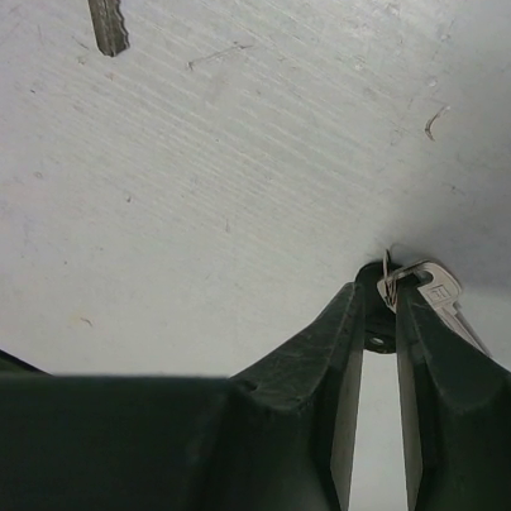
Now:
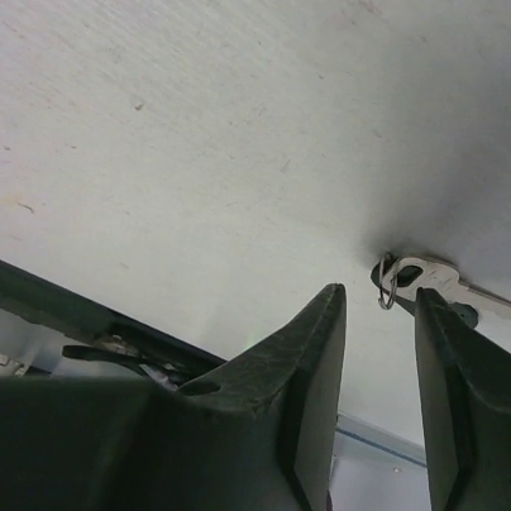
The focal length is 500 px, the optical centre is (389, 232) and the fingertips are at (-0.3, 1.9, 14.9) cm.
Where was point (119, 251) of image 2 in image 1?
[154, 353]
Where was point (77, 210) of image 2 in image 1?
[117, 314]
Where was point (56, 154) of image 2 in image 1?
[93, 259]
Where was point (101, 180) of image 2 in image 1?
[124, 276]
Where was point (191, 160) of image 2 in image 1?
[171, 238]
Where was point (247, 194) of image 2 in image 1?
[214, 261]
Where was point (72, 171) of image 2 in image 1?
[106, 273]
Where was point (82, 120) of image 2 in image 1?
[101, 222]
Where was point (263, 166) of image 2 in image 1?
[214, 230]
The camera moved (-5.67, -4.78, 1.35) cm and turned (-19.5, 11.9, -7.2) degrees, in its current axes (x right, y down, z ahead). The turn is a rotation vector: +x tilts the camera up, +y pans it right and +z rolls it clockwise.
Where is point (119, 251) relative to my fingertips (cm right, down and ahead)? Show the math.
Match in image 1: (154, 353)
Lens distortion: small
Corrected for the turn = (154, 353) rotated by (19.5, -11.9, 7.2) degrees = (11, 144)
Disparity in x = 11 - 119 = -108 px
Pixels from centre = 11 - 389 = -378 px
Depth = (focal length * move right - pixels from centre * move ahead) / disparity = (500 * (-5.67) - (-378) * 1.35) / (-108) = (-2835 - (-510.3)) / (-108) = -2324.7 / (-108) = 21.5 cm
Right of the camera = (x - centre x) * depth / focal length = (119 - 389) * 21.5 / 500 = -11.6 cm
Down from the camera = (y - centre y) * depth / focal length = (251 - 232) * 21.5 / 500 = 0.8 cm
From the fingertips = (right, down, depth) - fingertips = (-11.6, 0.8, 21.5) - (-0.3, 1.9, 14.9) = (-11.3, -1.1, 6.6) cm
Would closing now pinch that exact spot? no
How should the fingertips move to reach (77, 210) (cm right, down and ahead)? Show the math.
Match in image 1: (117, 314)
Lens distortion: small
Corrected for the turn = (117, 314) rotated by (19.5, -11.9, 7.2) degrees = (-42, 93)
Disparity in x = -42 - 77 = -119 px
Pixels from centre = -42 - 389 = -431 px
Depth = (focal length * move right - pixels from centre * move ahead) / disparity = (500 * (-5.67) - (-431) * 1.35) / (-119) = (-2835 - (-581.85)) / (-119) = -2253.15 / (-119) = 18.9 cm
Right of the camera = (x - centre x) * depth / focal length = (77 - 389) * 18.9 / 500 = -11.8 cm
Down from the camera = (y - centre y) * depth / focal length = (210 - 232) * 18.9 / 500 = -0.8 cm
From the fingertips = (right, down, depth) - fingertips = (-11.8, -0.8, 18.9) - (-0.3, 1.9, 14.9) = (-11.5, -2.7, 4.0) cm
Would closing now pinch that exact spot? no
